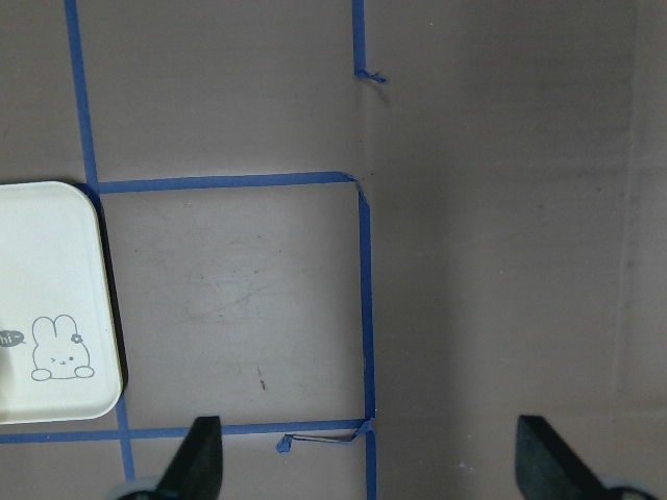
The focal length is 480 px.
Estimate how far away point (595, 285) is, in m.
0.451
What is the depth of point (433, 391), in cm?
46.6
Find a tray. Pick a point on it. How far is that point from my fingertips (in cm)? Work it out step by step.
Where the fingertips would meet: at (373, 424), depth ≈ 16.0 cm
Tray: at (64, 261), depth ≈ 43.6 cm
Ahead = object depth - fingertip depth = 43.6 - 16.0 = 27.6 cm
Right of the fingertips ≈ -26.0 cm
Down from the fingertips ≈ -4.7 cm
Distance = √(ahead² + right² + down²) = √(27.6² + (-26.0)² + (-4.7)²) = 38.2 cm
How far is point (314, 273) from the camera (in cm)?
44.2
